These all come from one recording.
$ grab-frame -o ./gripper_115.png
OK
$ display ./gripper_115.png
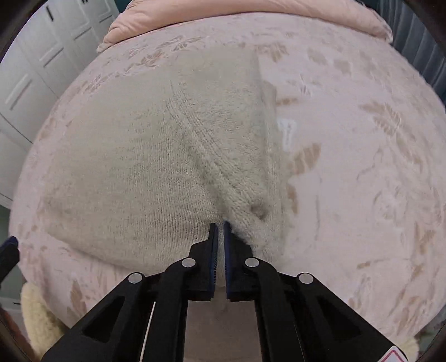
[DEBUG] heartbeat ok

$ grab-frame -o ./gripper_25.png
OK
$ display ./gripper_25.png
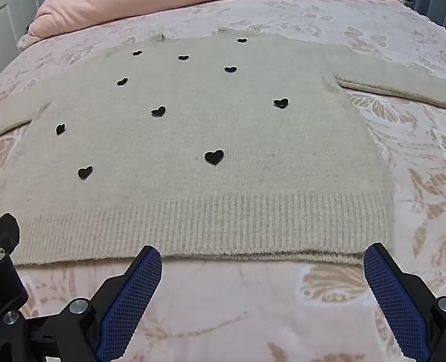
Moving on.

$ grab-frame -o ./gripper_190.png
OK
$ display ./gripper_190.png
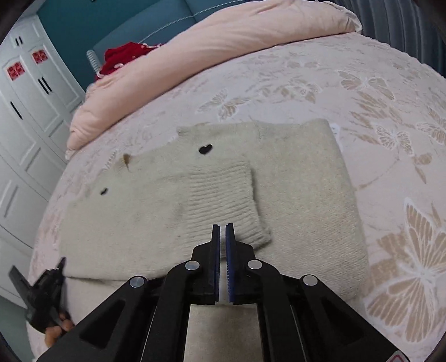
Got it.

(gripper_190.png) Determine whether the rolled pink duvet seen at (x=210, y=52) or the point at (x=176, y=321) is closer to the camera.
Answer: the point at (x=176, y=321)
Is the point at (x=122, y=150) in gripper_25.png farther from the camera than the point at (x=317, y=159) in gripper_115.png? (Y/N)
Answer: Y
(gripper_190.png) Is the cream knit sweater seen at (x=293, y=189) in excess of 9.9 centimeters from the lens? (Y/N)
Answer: Y
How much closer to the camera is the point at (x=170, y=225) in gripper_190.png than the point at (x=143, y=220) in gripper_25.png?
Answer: 8 centimeters
